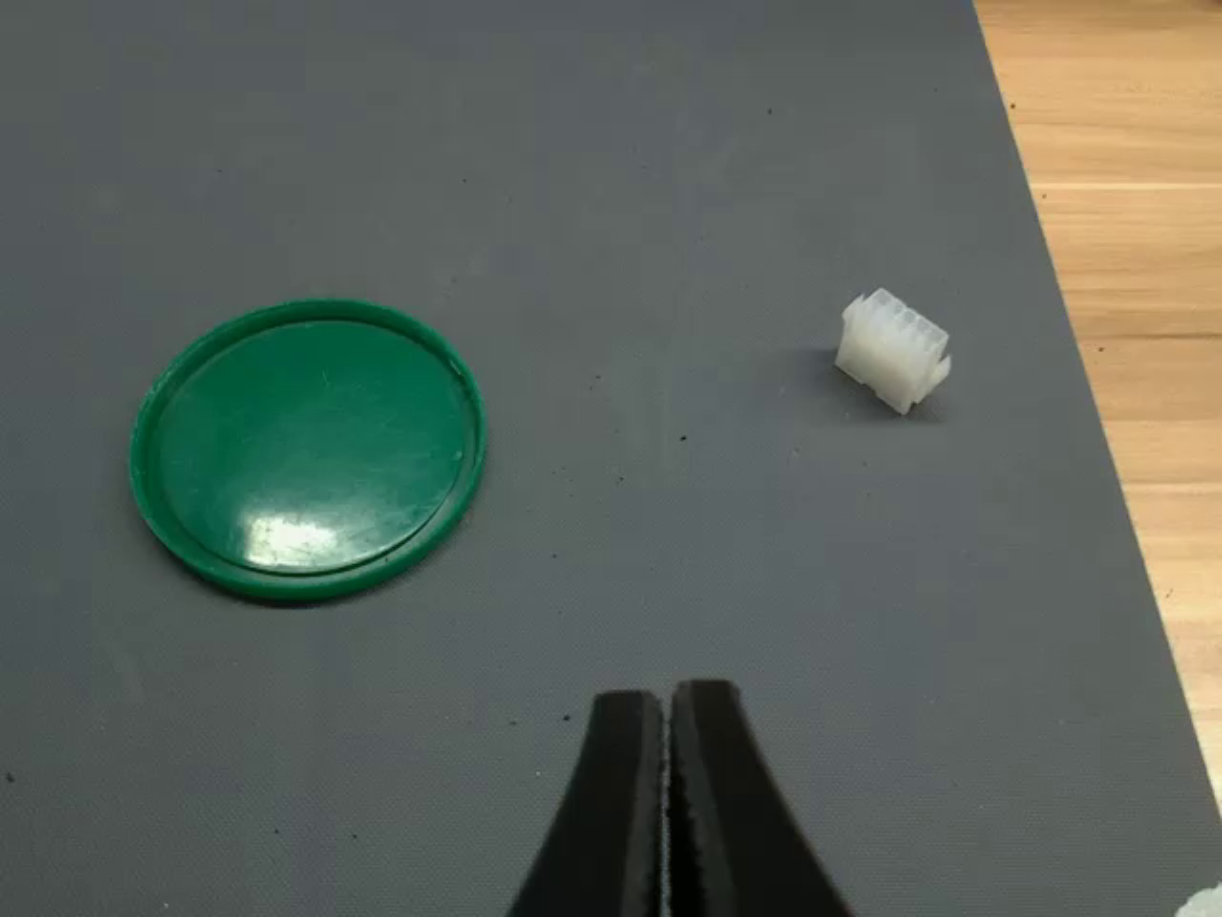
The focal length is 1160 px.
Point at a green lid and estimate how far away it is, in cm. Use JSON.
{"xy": [308, 444], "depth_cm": 29.2}
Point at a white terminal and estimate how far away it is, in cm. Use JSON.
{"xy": [892, 348], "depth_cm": 29.6}
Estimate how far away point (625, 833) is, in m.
0.134
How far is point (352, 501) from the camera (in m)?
0.283
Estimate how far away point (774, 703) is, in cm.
26.2
